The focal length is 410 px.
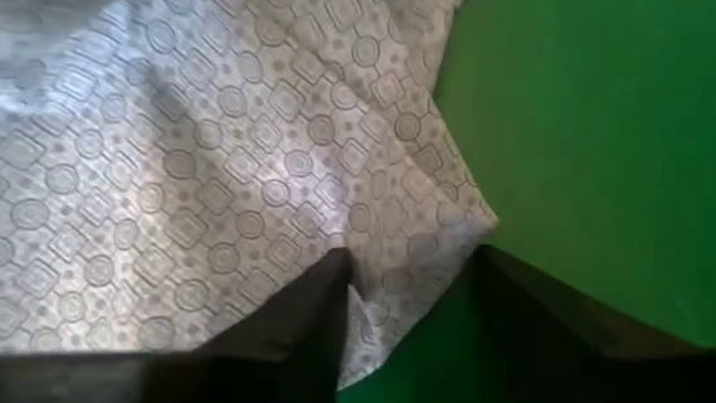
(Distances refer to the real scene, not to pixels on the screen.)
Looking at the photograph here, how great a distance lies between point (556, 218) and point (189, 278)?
0.343 ft

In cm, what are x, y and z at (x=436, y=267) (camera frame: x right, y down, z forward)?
(2.1, 1.8, 10.9)

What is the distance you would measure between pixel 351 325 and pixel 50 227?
9.0 centimetres

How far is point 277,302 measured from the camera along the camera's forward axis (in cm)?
7.4

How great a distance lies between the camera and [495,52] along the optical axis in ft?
0.397

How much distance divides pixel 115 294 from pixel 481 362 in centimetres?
10.3

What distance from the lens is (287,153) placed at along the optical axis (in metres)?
0.117

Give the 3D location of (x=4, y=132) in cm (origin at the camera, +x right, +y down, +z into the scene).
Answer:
(-9.8, -1.9, 11.6)

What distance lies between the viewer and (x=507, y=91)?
0.388 ft

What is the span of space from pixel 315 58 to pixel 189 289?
7.4 cm

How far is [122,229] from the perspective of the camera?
0.389 feet

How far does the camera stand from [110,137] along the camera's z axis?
119 mm

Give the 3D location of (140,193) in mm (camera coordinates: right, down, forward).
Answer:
(-63, -2, 119)

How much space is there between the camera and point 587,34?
117 millimetres

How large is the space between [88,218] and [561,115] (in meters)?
0.139

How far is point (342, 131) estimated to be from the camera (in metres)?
0.115

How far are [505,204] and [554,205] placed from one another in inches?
0.53

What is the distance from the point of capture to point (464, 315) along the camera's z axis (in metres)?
0.110
